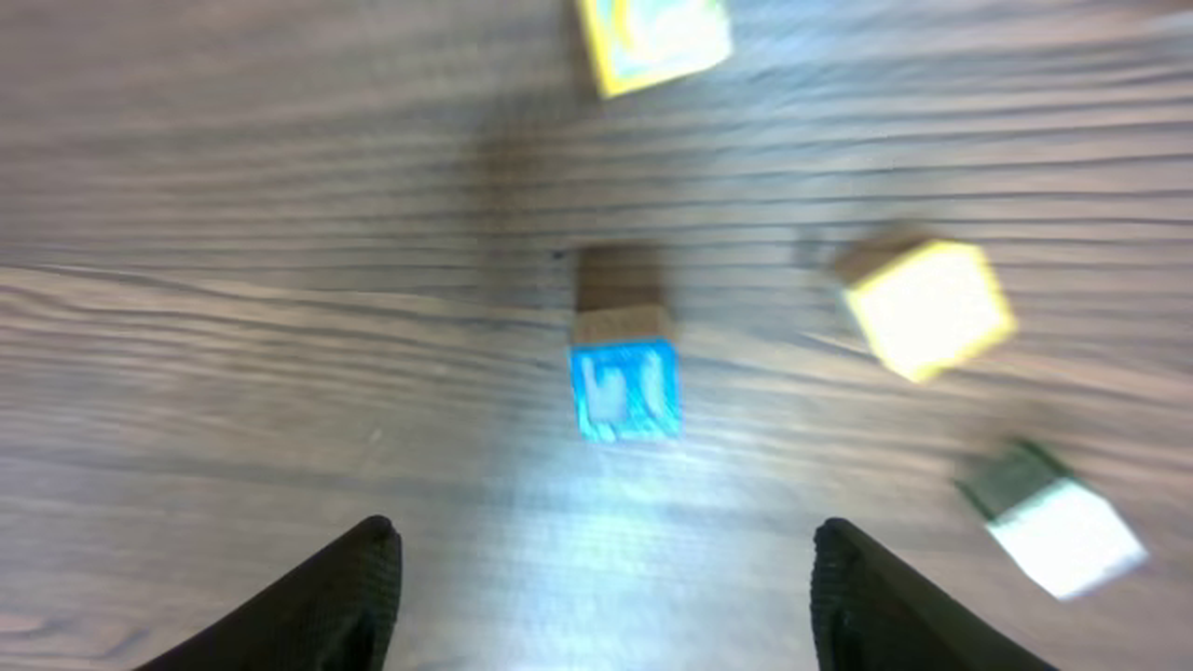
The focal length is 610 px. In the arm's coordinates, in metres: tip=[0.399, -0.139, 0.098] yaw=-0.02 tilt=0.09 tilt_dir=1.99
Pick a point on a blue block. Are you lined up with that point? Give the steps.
Blue block: at (623, 371)
Going straight down, the gripper lands at: (607, 361)
Gap right in the image ≈ 0.004 m
Gap up in the image ≈ -0.003 m
Image right, in the arm's axes = (cos(yaw), sin(yaw)) = (cos(-0.02), sin(-0.02)) = (1.000, -0.020)
Image up, in the arm's axes = (-sin(yaw), cos(yaw)) = (0.020, 1.000)
Move = gap right * image right + gap up * image up = 0.004 * (1.000, -0.020) + (-0.003) * (0.020, 1.000) = (0.004, -0.003) m
New position = tip + move = (0.399, -0.139) + (0.004, -0.003) = (0.403, -0.142) m
Length of the move = sqrt(0.004^2 + (-0.003)^2) = 0.005 m
Lined up (within 0.02 m)? 0.005 < 0.02, so yes
